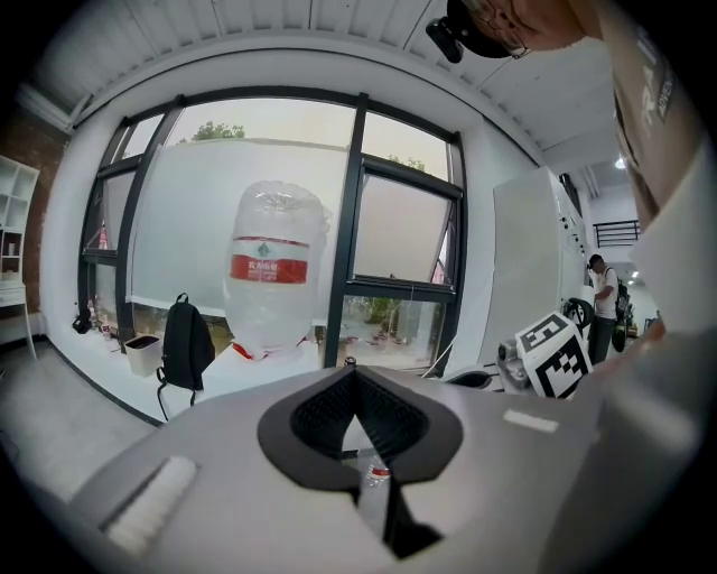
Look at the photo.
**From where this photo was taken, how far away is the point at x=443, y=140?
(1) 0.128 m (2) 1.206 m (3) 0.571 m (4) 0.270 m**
(2) 1.206 m

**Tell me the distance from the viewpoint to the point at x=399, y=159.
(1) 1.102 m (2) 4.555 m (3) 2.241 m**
(1) 1.102 m

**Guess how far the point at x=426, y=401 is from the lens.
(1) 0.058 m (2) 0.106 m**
(1) 0.058 m

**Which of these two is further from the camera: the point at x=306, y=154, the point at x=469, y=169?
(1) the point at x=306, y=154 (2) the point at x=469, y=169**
(2) the point at x=469, y=169

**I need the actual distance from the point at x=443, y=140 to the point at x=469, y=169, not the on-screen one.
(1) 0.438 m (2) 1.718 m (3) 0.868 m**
(1) 0.438 m

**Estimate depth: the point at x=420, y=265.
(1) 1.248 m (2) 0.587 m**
(1) 1.248 m

